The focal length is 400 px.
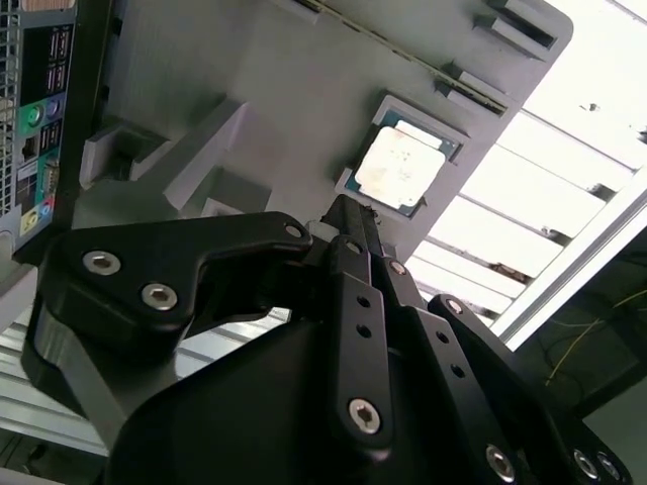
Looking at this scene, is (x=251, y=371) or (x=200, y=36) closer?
(x=251, y=371)

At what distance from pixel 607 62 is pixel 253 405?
0.263m

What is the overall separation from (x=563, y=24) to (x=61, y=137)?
0.280m

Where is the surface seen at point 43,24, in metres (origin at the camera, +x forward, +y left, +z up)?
(0.183, 0.129, 0.100)

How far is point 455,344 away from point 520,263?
23.0 centimetres

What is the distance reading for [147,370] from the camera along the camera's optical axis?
69 mm

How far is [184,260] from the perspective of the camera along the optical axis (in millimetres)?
82

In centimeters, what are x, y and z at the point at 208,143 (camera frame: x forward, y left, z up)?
(18.0, 5.1, 4.4)

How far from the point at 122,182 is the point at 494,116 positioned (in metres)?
0.180

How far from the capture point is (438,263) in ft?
0.970

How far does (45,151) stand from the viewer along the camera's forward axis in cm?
22.6

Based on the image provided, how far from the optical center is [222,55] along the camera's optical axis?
0.722ft

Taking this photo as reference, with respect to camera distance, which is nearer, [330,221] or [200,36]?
[330,221]

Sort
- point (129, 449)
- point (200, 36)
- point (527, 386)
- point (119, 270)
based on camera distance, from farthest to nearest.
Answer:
point (200, 36), point (527, 386), point (119, 270), point (129, 449)

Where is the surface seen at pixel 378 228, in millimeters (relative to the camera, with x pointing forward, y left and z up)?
(275, -39, 8)

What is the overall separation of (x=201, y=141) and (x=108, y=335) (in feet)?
0.405

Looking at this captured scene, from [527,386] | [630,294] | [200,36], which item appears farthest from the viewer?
[630,294]

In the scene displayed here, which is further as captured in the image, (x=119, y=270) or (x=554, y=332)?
(x=554, y=332)

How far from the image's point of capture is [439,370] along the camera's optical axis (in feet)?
0.264

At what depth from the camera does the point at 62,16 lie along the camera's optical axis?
0.631ft

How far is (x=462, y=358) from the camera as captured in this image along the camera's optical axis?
8.9 cm

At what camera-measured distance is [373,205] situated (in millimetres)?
253

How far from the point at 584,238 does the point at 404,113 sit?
0.165 m
